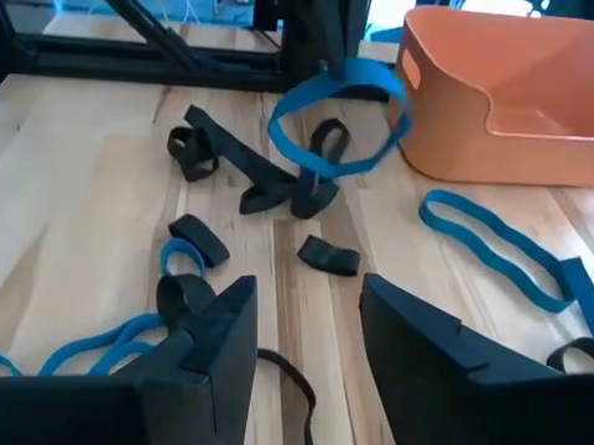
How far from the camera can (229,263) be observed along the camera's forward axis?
1.082 ft

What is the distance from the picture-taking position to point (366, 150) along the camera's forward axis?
46.3 cm

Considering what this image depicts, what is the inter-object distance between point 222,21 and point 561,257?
0.585m

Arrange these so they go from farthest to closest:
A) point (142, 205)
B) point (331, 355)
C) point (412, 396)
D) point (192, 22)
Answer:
point (192, 22) > point (142, 205) > point (331, 355) > point (412, 396)

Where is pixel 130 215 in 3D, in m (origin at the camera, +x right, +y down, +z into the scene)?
(-0.147, -0.006, 0.347)

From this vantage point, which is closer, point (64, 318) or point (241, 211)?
point (64, 318)

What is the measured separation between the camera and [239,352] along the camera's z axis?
0.245ft

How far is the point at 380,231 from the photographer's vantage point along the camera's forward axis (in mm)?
379

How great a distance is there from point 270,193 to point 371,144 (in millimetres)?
166

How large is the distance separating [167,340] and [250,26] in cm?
66.6

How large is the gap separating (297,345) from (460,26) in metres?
0.417

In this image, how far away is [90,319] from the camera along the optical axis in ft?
0.911

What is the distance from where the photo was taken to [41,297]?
283mm

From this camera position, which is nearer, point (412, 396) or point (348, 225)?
point (412, 396)

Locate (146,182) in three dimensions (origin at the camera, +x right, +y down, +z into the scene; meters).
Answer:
(-0.145, -0.039, 0.378)

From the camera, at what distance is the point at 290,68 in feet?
1.640

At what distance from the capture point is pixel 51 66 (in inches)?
18.44

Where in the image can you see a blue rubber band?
(337, 124)
